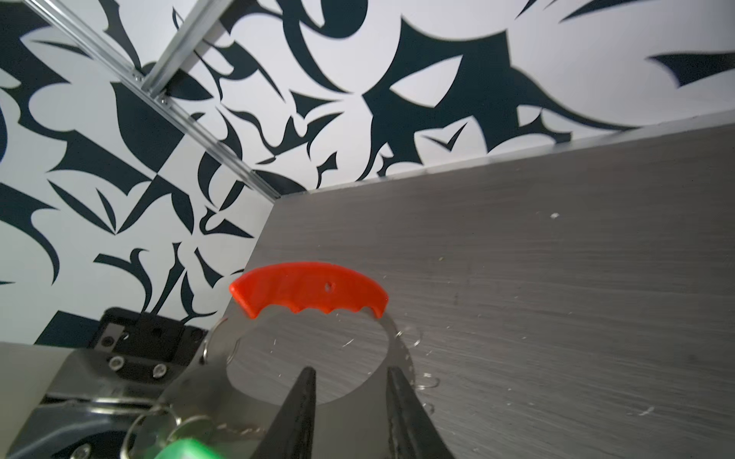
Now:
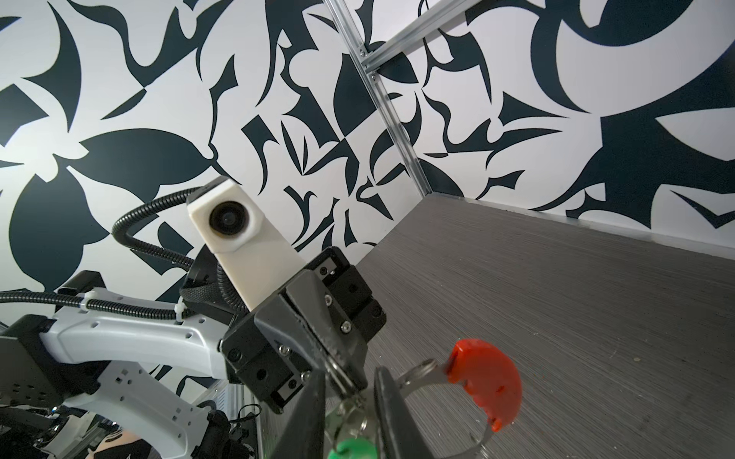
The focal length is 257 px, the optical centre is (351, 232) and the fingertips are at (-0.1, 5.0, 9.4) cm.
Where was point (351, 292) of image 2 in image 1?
[159, 336]
